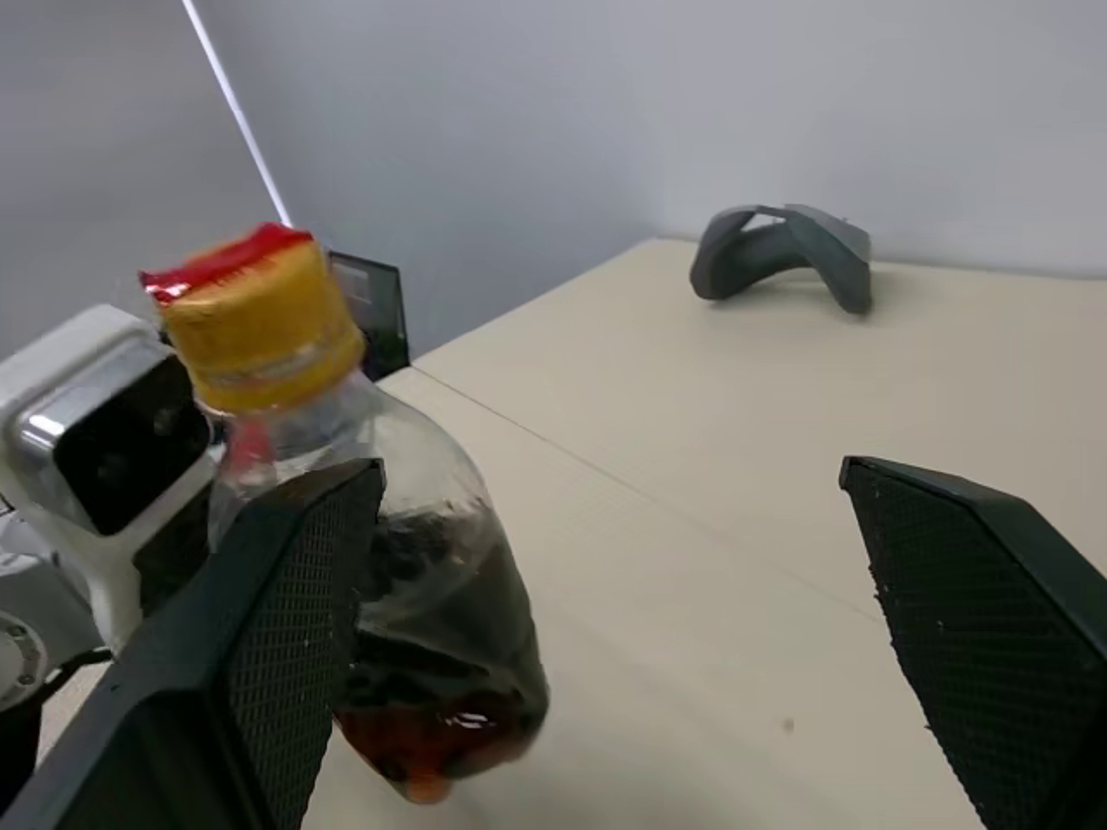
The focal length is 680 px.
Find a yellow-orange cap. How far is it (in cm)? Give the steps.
Pixel: (255, 315)
Edge pixels: (181, 357), (336, 284)
Size in pixels = √((336 - 181)² + (357 - 284)²) = 171 px
Physical size ≈ 2.7 cm
Distance from the camera = focal length · physical size / size in pixels = 680 · 2.7 / 171 = 10.7 cm
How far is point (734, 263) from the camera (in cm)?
64.4
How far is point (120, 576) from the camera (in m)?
0.157
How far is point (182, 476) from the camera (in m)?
0.160
